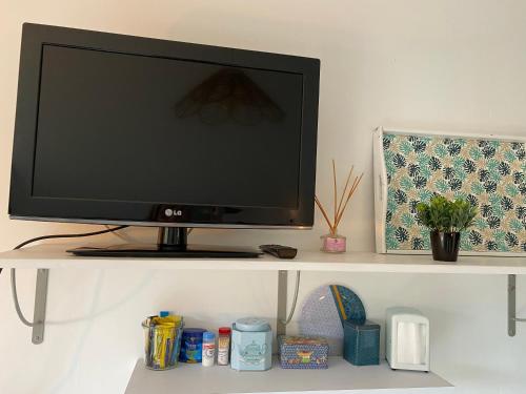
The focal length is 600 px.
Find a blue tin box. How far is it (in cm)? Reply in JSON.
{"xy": [251, 345], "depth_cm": 130.6}
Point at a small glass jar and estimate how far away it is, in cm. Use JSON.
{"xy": [224, 346], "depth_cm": 134.1}
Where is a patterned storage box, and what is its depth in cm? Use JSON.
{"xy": [303, 352], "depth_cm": 133.6}
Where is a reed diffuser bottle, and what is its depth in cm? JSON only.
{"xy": [339, 211], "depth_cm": 146.7}
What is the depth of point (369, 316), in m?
1.46
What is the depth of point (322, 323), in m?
1.43
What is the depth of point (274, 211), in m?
1.28
